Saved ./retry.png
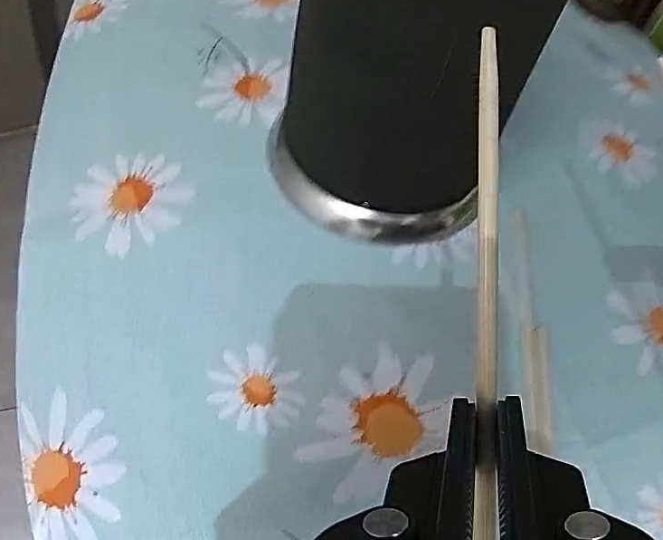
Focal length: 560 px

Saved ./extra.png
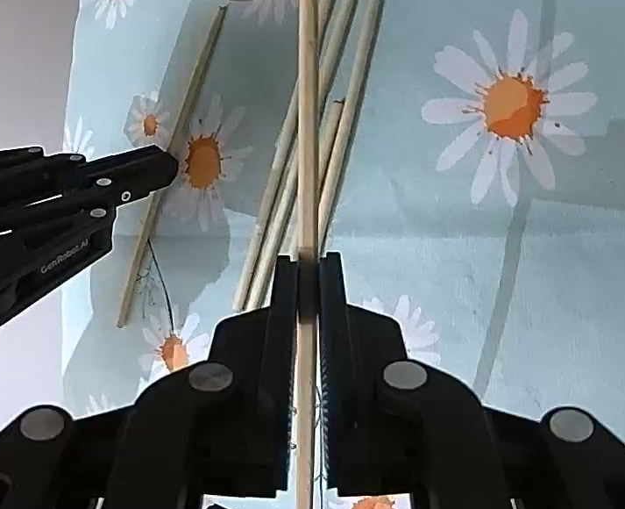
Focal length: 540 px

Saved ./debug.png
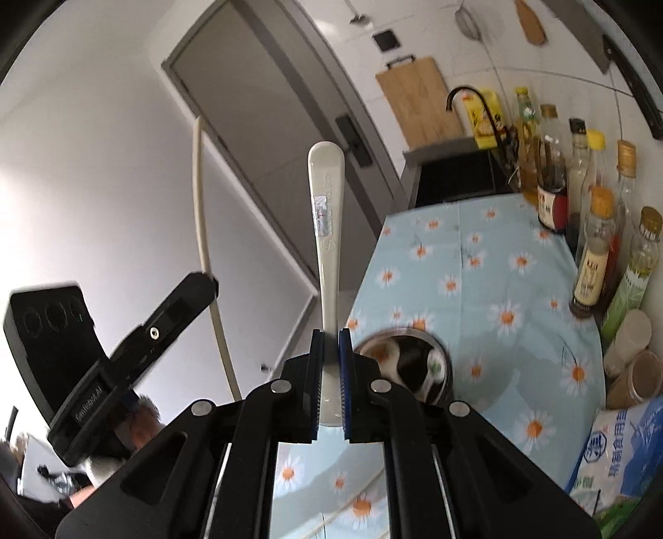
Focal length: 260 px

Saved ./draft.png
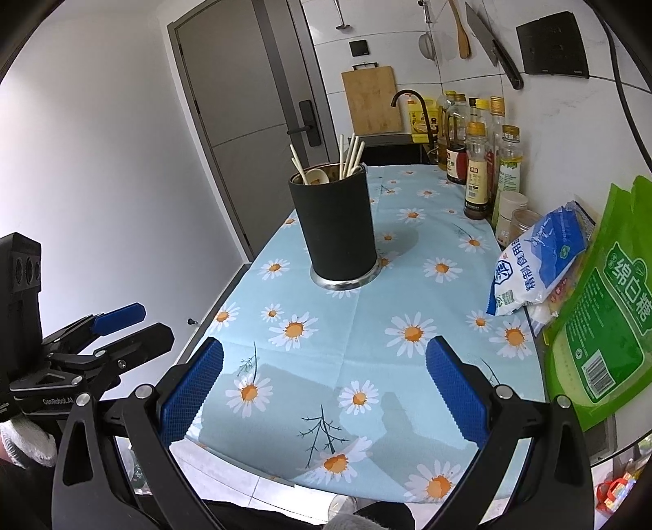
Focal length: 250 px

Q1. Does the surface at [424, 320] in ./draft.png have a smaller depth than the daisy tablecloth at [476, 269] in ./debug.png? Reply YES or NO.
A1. YES

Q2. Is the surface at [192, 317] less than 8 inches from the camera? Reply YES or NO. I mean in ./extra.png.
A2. NO

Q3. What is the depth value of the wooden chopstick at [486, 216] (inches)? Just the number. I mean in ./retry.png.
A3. 5.2

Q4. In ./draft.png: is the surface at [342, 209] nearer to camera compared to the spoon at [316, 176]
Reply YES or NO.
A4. YES

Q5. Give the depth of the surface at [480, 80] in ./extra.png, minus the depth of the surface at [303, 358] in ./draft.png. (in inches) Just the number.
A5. -4.3

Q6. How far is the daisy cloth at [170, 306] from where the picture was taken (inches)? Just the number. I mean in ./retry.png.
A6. 9.1

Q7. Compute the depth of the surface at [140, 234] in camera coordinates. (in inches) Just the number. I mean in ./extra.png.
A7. 11.7

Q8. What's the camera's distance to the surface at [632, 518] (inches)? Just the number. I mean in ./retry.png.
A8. 7.6

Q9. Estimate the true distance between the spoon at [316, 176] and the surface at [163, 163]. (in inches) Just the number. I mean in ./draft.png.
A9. 56.1

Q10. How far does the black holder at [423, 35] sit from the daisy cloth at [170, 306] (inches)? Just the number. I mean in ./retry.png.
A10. 5.8

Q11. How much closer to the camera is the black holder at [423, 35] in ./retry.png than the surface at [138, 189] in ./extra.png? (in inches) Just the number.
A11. 3.0

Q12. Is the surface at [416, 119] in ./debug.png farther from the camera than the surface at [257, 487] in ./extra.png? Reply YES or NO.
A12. YES

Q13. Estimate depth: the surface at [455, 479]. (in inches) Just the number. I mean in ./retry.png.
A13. 3.6

